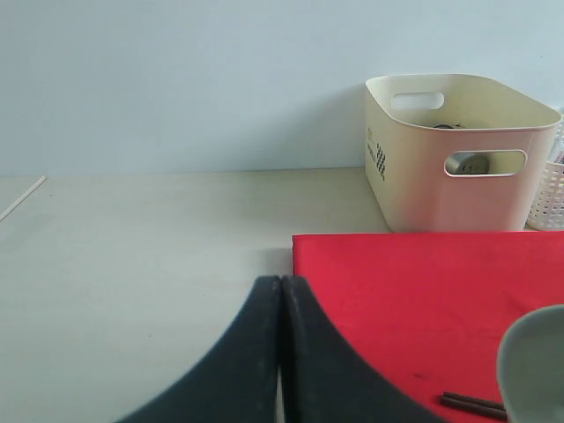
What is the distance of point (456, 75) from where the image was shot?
581mm

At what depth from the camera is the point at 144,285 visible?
1.366ft

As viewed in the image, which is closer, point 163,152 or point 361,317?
point 361,317

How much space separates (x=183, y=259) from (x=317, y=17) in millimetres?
338

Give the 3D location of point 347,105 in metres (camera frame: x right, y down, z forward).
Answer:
(0.093, -0.120, 0.600)

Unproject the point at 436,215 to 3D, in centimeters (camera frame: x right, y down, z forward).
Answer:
(15.2, 2.3, 42.2)

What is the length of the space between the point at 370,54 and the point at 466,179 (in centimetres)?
24.4

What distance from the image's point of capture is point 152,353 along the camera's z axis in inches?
13.41

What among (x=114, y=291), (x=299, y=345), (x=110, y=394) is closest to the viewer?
(x=299, y=345)

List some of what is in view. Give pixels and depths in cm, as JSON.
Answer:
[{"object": "white lattice basket", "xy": [553, 180], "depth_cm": 43.9}, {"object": "cream bin", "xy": [457, 150], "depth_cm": 38.1}]

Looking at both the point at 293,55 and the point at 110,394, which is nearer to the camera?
the point at 110,394

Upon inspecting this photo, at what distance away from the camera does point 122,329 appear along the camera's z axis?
366 millimetres

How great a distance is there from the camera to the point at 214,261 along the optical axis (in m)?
0.44

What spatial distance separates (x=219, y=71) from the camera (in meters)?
0.58

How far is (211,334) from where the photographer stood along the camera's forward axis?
0.35 m

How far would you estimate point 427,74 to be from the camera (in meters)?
0.58

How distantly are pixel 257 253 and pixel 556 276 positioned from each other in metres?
0.27

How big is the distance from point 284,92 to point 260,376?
54.6 centimetres
